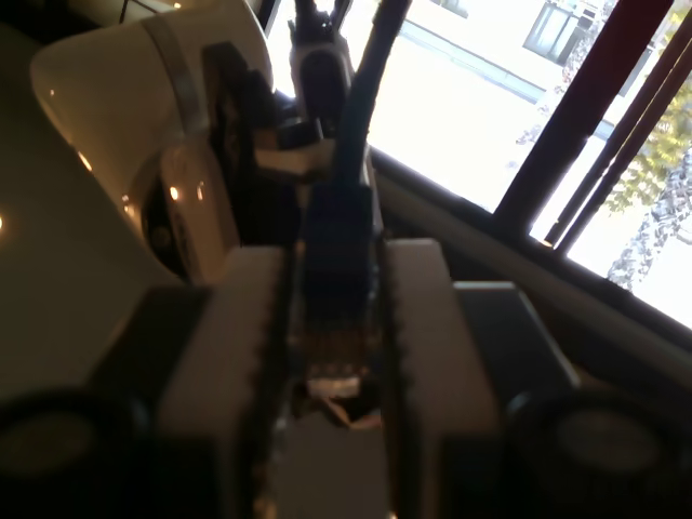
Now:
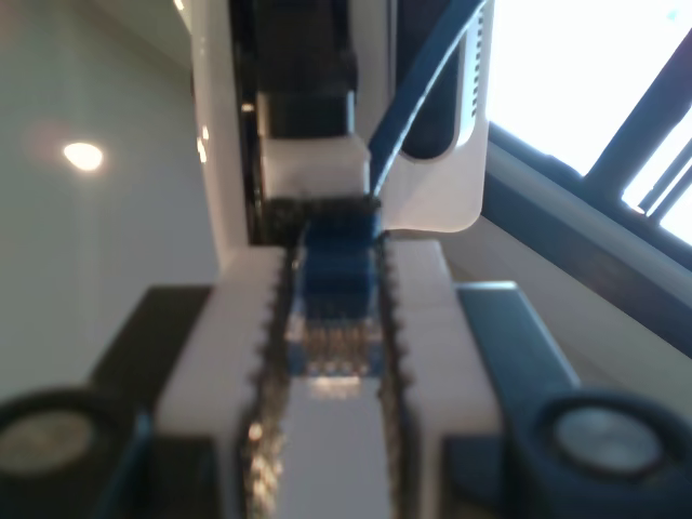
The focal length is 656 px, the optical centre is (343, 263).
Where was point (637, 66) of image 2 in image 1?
[531, 109]
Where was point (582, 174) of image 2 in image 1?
[491, 213]
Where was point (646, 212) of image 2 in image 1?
[552, 245]
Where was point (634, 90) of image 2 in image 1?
[530, 131]
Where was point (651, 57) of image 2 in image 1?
[543, 101]
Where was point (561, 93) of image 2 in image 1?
[464, 137]
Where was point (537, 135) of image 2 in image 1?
[446, 178]
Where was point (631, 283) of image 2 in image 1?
[545, 314]
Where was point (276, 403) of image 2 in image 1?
on the gripper
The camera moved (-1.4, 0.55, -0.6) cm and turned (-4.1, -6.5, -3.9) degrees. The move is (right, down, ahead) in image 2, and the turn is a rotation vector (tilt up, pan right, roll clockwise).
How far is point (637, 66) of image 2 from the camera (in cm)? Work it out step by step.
Match in image 1: (531, 109)
Lens distortion: small
With the camera's turn undone = (531, 109) rotated by (4.1, 6.5, 3.9) degrees = (632, 68)
Shift in x = 632 - 637 = -5 px, too small to triangulate
Depth by eye ~ 279.5 cm
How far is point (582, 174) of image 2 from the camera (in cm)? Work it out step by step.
Match in image 1: (491, 213)
Lens distortion: small
With the camera's turn undone = (491, 213) rotated by (4.1, 6.5, 3.9) degrees = (578, 176)
Shift in x = 578 - 582 = -4 px, too small to triangulate
Depth by eye ~ 318.5 cm
